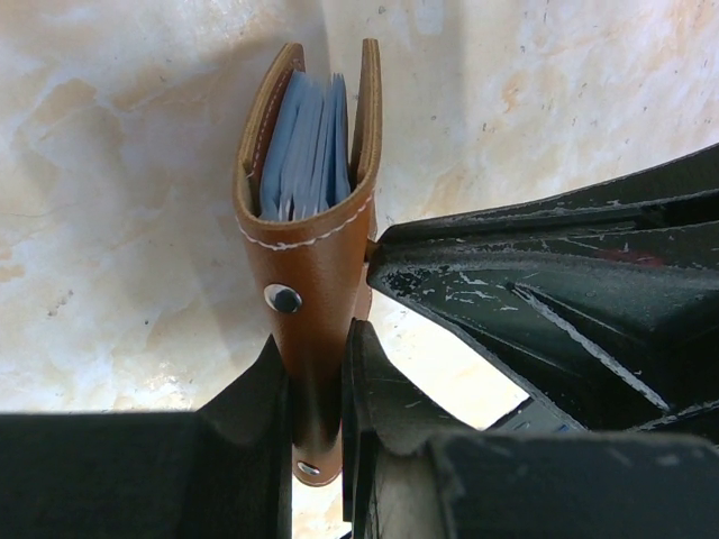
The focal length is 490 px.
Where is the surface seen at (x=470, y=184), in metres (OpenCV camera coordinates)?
(0.045, -0.035, 0.205)

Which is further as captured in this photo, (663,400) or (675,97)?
(675,97)

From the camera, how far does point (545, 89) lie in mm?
208

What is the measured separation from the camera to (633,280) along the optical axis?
0.106 m

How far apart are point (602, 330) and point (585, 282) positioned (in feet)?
0.055

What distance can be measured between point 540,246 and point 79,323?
12.3 centimetres

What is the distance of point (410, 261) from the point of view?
124 millimetres

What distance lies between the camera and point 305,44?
0.137m

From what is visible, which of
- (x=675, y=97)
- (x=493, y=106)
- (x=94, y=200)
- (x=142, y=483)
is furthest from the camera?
(x=675, y=97)

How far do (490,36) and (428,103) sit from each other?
0.113 ft

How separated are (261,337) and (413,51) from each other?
11.0 centimetres

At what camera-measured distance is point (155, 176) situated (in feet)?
0.417

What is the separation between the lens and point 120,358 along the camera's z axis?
143 mm

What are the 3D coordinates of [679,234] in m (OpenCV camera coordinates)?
(0.066, -0.007, 0.105)

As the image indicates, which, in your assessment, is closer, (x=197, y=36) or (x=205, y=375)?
(x=197, y=36)

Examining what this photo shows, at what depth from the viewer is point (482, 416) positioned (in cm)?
30.2

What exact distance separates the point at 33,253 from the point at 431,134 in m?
0.134

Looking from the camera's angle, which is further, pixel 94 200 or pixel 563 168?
pixel 563 168

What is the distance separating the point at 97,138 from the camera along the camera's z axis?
0.115m

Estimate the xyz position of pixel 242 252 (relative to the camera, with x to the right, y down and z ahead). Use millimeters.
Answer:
(-38, -6, 153)

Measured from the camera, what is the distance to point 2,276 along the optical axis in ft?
0.376

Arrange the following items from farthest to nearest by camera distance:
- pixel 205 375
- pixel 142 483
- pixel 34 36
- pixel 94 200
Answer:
pixel 205 375, pixel 94 200, pixel 34 36, pixel 142 483
